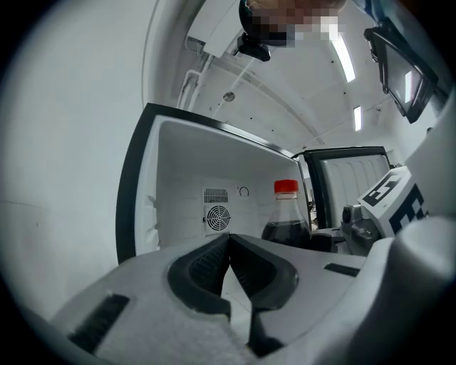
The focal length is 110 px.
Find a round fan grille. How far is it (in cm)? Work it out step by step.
Pixel: (219, 217)
Endpoints: (218, 206), (218, 230)
Span in the image = 230 - 206 = 24 px
True span ≈ 8.1 cm
Depth = focal length · true span / span in the image = 110 · 8.1 / 24 = 37.1 cm
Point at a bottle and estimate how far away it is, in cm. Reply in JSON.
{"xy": [295, 227], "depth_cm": 10.6}
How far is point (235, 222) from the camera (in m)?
0.375
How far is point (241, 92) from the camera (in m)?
1.775
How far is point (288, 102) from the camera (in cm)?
185.1
